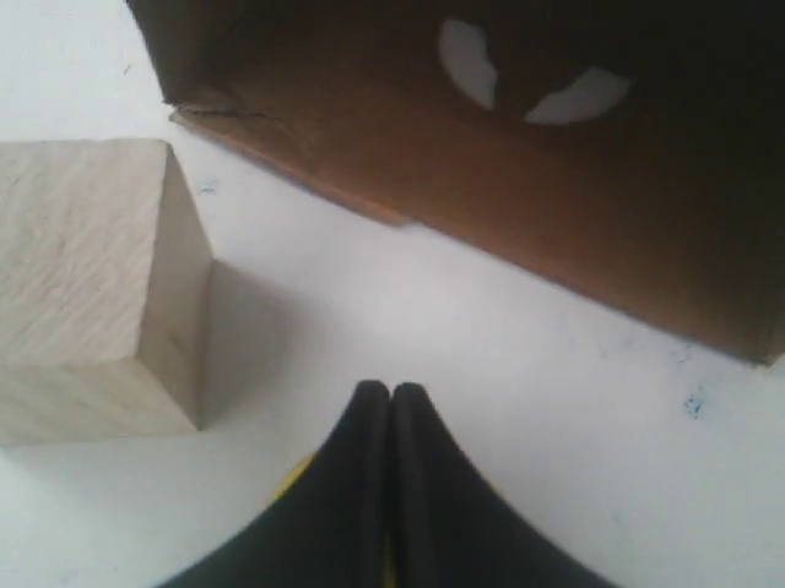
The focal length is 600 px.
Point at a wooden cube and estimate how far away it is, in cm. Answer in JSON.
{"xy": [85, 282], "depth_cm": 13.7}
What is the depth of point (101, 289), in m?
0.136
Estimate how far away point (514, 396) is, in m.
0.193
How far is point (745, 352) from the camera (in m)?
0.202
